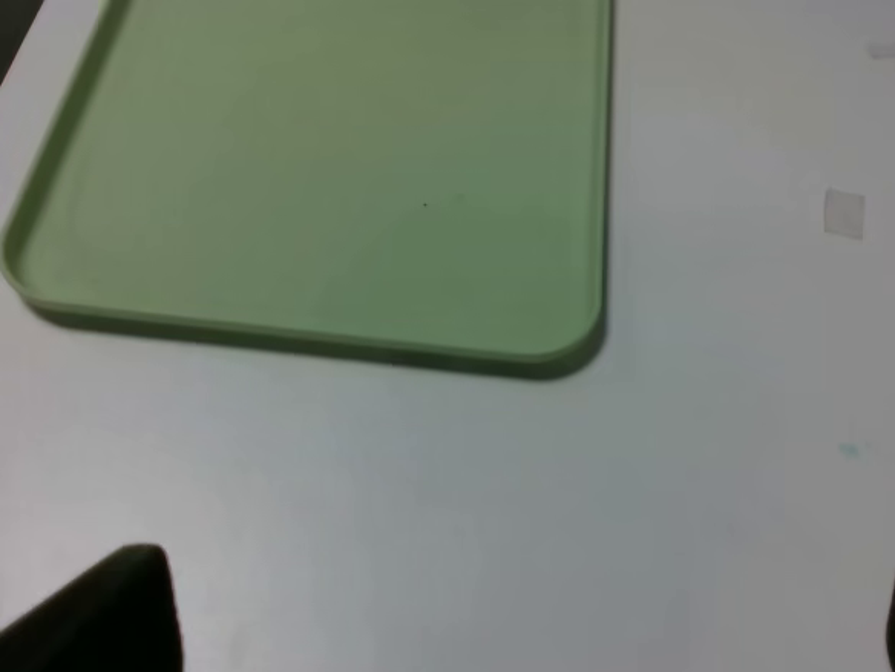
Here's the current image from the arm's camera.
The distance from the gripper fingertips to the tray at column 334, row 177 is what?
approx. 0.341 m

